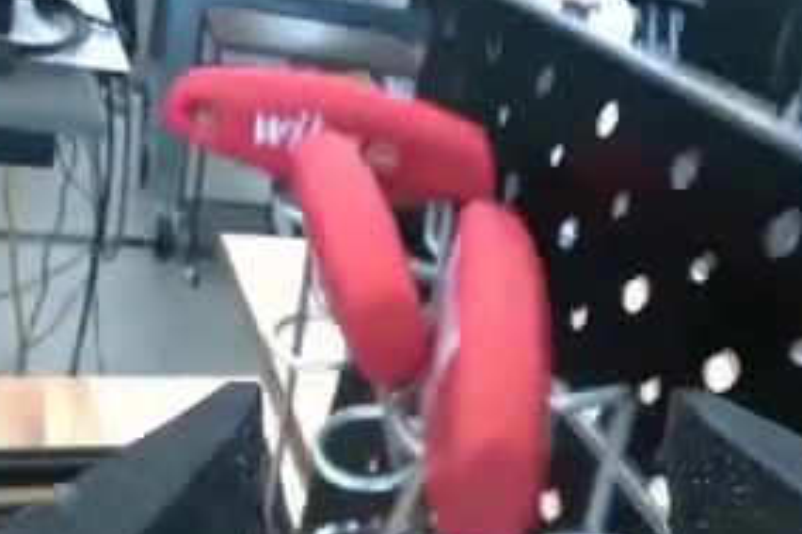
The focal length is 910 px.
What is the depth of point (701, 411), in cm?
9.5
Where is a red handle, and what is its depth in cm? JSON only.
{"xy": [241, 111], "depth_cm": 19.7}
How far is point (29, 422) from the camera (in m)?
0.671
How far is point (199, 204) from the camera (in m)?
2.708
